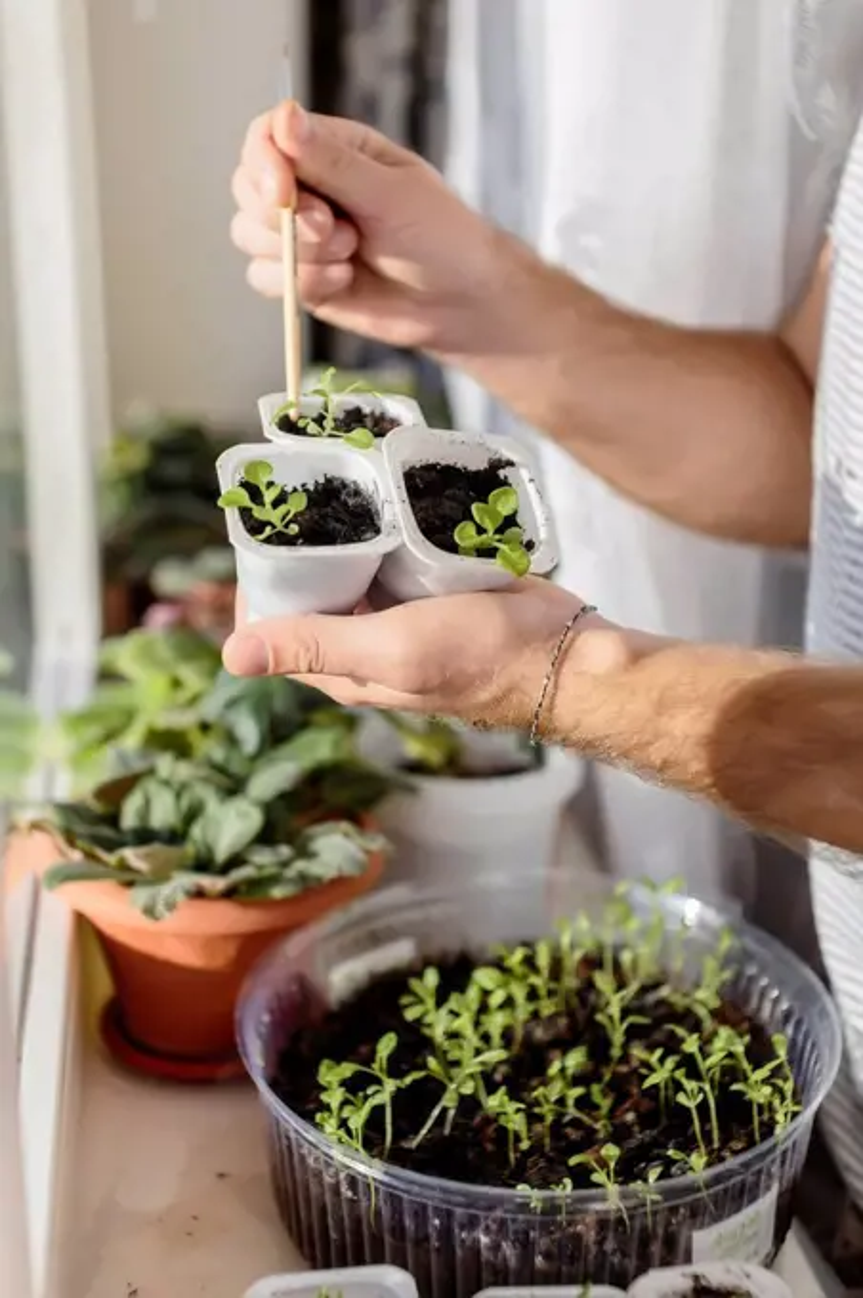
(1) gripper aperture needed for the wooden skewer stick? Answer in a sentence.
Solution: The span of the wooden skewer stick from edge to edge is 0.5 centimetres.
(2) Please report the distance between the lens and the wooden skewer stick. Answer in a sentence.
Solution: In this image, the depth of the wooden skewer stick is roughly 87.1 centimetres.
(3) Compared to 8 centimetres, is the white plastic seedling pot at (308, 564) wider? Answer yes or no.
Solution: No.
